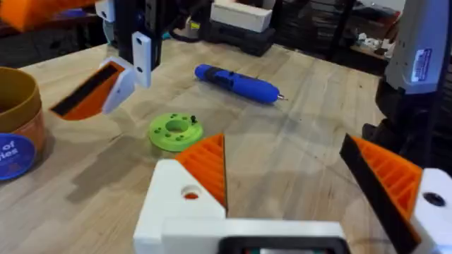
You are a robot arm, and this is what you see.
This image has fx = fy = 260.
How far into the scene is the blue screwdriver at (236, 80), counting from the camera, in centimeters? 57.5 centimeters.
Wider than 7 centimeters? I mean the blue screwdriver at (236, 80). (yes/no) No.
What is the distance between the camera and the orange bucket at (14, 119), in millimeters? 281 millimeters.
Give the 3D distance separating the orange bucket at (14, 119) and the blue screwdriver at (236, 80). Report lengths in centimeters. 40.4 centimeters.
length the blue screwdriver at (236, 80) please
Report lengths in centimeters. 22.3 centimeters.
